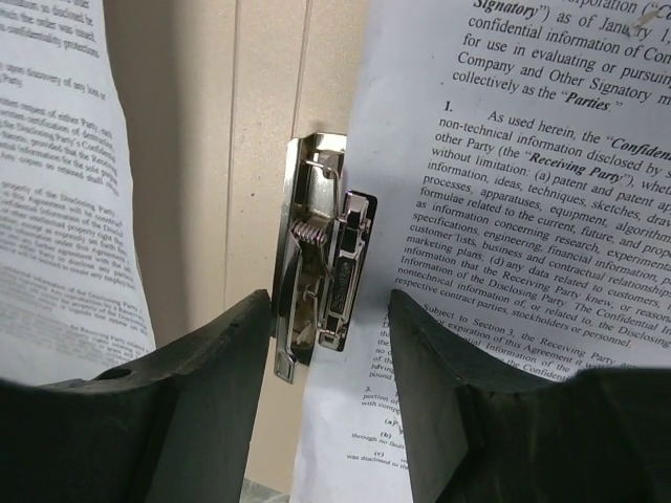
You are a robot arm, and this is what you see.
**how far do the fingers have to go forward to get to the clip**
~0.9 centimetres

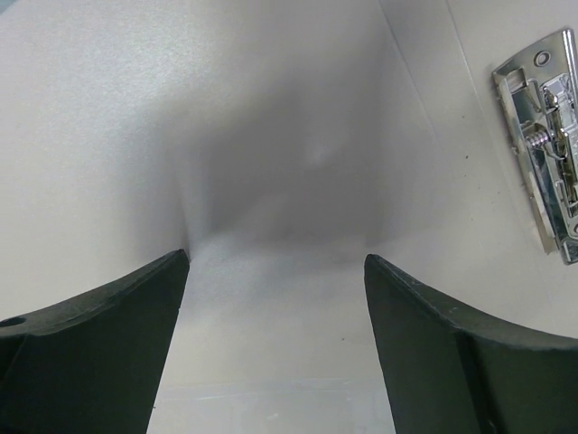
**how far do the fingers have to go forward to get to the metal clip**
~5.0 centimetres

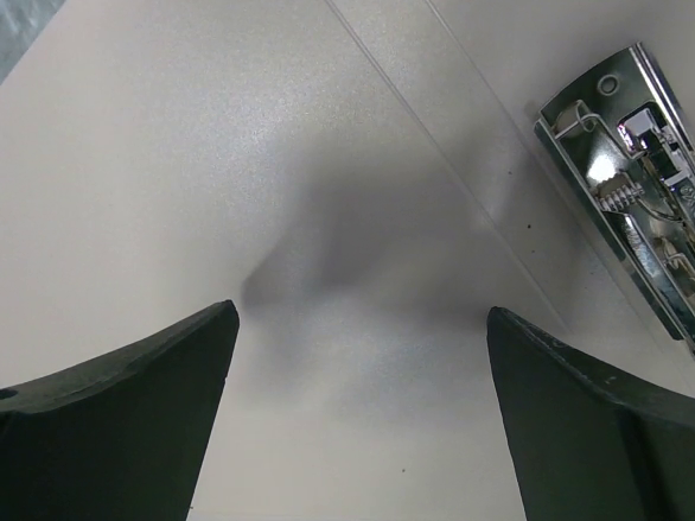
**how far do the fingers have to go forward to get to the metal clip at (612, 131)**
~2.5 centimetres

